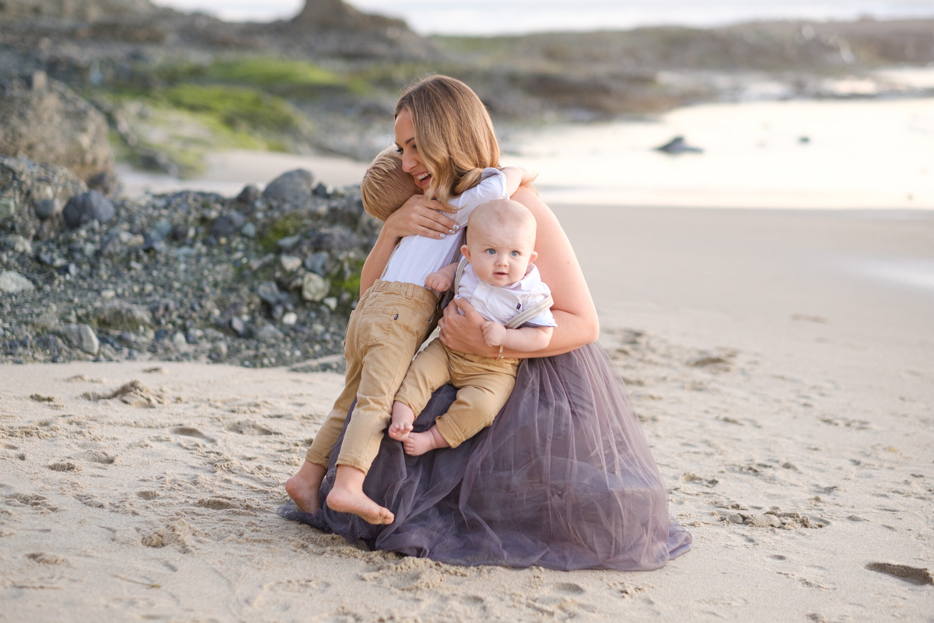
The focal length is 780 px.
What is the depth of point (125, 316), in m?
4.99
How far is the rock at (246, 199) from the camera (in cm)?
619.1
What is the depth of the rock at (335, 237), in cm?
578.1
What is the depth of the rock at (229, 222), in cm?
598.0
